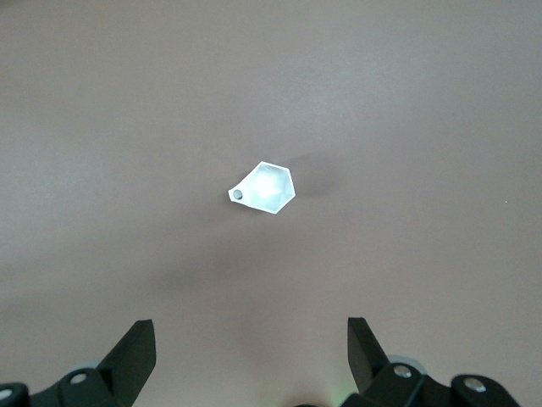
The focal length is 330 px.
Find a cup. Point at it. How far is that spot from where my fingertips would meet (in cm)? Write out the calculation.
Where the fingertips would meet: pixel (251, 324), depth ≈ 16.4 cm
Cup: pixel (264, 189), depth ≈ 61.5 cm
Ahead = object depth - fingertip depth = 61.5 - 16.4 = 45.1 cm
Right of the fingertips ≈ -0.5 cm
Down from the fingertips ≈ -8.8 cm
Straight-line distance = √(ahead² + right² + down²) = √(45.1² + (-0.5)² + (-8.8)²) = 46.0 cm
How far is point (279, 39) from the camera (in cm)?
57.7
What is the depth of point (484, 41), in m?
0.562
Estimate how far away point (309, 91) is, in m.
0.594
